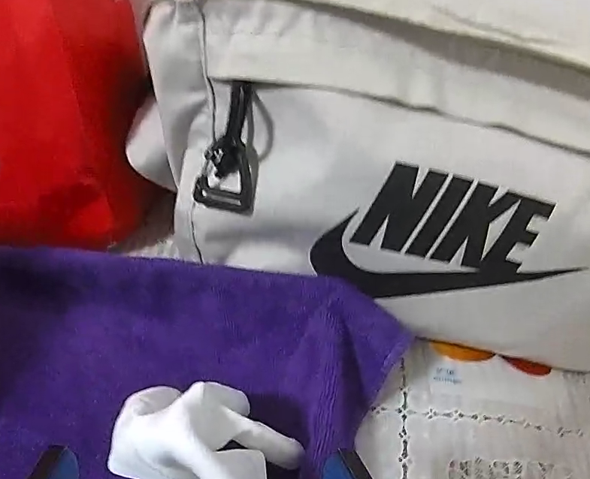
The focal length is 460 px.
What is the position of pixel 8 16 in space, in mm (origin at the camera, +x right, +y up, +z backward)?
(-141, 130, -194)

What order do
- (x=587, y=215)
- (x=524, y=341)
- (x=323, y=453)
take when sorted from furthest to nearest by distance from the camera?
(x=524, y=341) > (x=587, y=215) > (x=323, y=453)

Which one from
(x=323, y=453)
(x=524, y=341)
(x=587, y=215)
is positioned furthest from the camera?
(x=524, y=341)

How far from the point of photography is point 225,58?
8.31 inches

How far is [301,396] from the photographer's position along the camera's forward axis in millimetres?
193

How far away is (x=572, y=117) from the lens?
0.19 meters

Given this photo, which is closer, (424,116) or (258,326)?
(424,116)

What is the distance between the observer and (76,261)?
246 millimetres

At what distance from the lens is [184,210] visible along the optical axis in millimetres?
245

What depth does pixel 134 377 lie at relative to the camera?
8.57 inches

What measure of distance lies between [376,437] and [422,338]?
70 millimetres

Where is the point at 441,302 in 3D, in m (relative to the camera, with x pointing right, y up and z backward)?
(0.073, -0.028, -0.221)

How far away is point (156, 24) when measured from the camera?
21.8cm

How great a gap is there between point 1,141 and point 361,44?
0.690 feet

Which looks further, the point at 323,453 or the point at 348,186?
the point at 348,186

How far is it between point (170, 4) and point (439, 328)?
0.699 ft

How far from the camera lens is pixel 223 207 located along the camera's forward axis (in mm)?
229

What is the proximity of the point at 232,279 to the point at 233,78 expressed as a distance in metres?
0.10

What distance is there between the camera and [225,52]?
21.0 cm

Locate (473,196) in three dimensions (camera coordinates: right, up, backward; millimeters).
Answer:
(81, 22, -200)

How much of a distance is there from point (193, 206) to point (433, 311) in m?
0.13

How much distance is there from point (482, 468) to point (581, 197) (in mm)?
138

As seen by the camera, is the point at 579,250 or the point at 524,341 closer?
the point at 579,250
